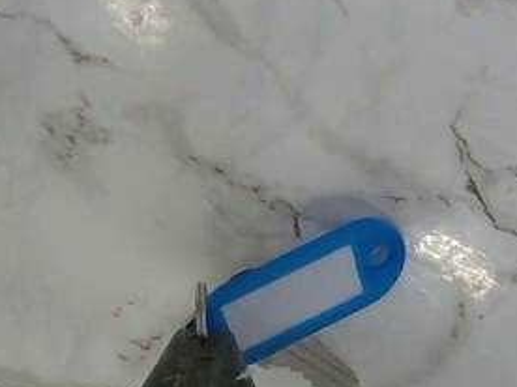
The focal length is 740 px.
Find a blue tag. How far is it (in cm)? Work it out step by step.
Pixel: (308, 290)
Edges: (288, 253), (326, 328)
Apparent size = sqrt((326 - 288)**2 + (328 - 253)**2) = 84 px
True size ~ 2.0 cm
Depth = focal length * true size / apparent size = 740 * 2.0 / 84 = 17.6 cm
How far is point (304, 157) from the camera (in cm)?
15.7
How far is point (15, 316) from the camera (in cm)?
19.0
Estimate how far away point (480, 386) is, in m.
0.176
